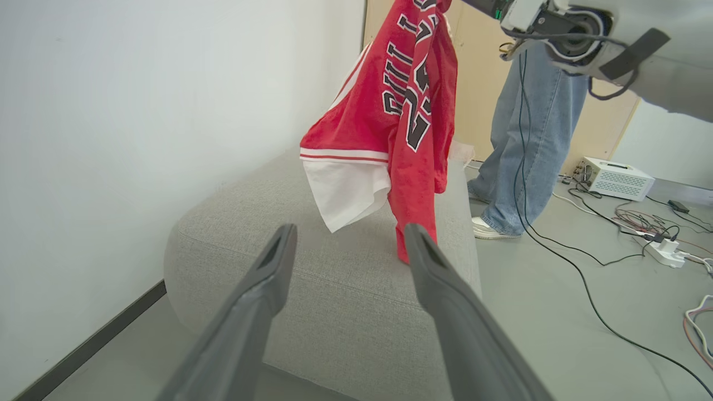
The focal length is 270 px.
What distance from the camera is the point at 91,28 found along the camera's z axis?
0.47 m

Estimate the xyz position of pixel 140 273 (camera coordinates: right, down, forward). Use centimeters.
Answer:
(-56.7, 15.9, 68.7)

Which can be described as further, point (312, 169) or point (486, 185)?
point (486, 185)

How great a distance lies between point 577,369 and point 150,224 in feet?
3.85

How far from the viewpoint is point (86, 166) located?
0.52 metres

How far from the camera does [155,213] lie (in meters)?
0.69

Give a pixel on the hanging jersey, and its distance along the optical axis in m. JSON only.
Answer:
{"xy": [391, 111], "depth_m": 0.345}

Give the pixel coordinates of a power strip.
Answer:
[662, 250]

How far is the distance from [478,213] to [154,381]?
50.15 inches

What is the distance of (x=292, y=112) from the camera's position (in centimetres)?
122.7

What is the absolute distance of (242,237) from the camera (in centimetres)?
45.2

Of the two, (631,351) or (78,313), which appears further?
(631,351)

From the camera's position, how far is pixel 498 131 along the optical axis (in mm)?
1172

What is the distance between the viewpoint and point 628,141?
1.85 m

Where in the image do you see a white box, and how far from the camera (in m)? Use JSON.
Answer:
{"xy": [616, 178], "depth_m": 1.687}

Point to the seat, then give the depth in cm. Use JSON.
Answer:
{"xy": [334, 279], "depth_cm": 41.0}

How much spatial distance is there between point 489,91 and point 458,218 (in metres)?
1.71

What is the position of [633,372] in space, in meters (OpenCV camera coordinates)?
(0.740, 0.430, 0.670)

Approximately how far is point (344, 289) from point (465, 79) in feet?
6.36

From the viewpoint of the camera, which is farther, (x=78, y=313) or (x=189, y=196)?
(x=189, y=196)

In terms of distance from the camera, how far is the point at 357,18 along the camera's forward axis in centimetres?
168.8
